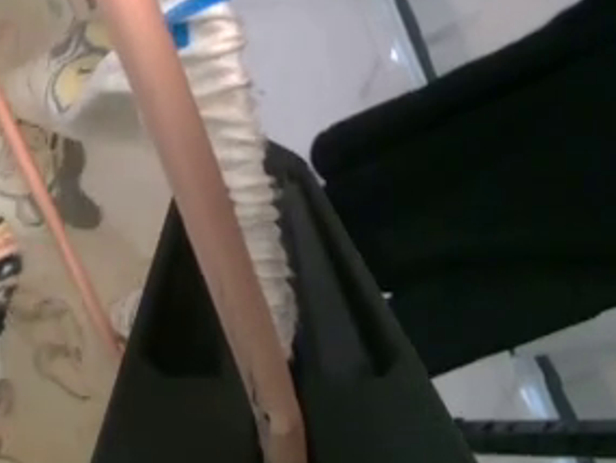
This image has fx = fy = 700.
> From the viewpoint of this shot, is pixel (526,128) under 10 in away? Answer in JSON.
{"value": false}
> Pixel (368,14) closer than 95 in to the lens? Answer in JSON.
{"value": true}
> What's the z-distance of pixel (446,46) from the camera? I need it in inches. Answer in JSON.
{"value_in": 65.0}
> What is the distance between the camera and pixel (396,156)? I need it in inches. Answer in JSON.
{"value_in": 27.8}
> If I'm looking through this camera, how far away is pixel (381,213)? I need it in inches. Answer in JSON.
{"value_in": 26.8}
